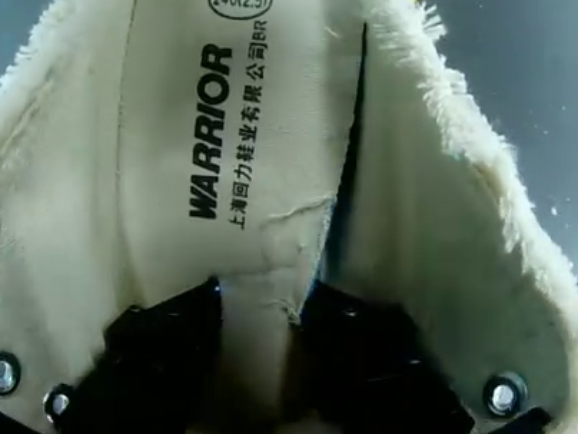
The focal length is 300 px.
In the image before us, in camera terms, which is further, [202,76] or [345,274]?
[345,274]

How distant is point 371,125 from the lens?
72 mm

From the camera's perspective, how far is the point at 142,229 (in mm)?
88

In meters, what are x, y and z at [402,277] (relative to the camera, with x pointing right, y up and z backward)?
(0.030, -0.016, -0.074)

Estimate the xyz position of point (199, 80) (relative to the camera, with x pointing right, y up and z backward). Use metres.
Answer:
(-0.023, 0.035, -0.071)

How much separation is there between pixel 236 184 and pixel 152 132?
29 mm

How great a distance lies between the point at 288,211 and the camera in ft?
0.283

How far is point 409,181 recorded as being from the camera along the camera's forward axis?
0.215 ft

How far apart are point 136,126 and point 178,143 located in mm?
14

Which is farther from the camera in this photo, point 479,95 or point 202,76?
point 479,95

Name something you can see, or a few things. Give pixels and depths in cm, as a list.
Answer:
- printed insole (225,141): 7.8 cm

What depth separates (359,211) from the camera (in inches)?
3.28

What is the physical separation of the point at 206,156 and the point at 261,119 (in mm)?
18

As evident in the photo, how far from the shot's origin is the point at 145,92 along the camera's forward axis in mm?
72

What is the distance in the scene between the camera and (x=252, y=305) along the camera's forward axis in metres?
0.097

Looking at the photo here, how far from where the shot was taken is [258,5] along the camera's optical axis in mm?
63

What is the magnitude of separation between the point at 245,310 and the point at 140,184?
5.2 centimetres
